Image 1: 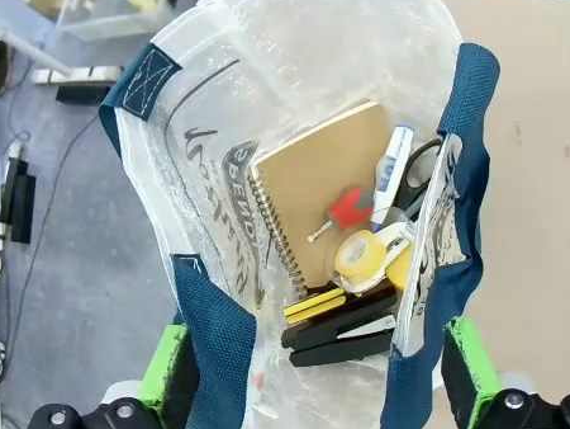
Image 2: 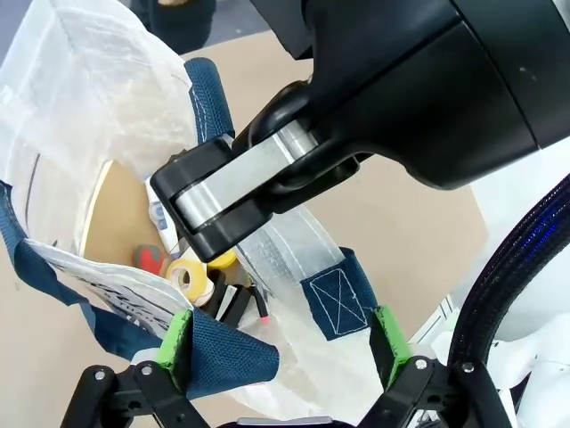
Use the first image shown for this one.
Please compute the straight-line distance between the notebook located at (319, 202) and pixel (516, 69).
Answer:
They're about 10.1 in apart.
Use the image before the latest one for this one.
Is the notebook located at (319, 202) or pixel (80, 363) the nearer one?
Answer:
That's the notebook located at (319, 202).
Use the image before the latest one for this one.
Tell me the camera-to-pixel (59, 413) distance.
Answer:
Pixel (59, 413) sits about 3.6 in away.
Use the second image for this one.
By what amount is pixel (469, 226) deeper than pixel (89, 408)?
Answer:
It's 22.2 in deeper.
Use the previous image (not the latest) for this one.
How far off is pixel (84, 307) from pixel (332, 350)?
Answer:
55.4 in
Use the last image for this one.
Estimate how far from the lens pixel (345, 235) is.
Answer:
That's 19.3 in.
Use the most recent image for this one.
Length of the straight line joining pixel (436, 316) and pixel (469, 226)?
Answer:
Best guess: 9.5 in.
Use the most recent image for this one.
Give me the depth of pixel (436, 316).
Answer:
Approximately 28.1 in.
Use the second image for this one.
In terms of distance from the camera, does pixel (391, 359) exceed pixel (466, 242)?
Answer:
nope
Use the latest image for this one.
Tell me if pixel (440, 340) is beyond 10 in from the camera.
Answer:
yep
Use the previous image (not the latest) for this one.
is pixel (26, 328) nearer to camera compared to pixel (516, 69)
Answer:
nope
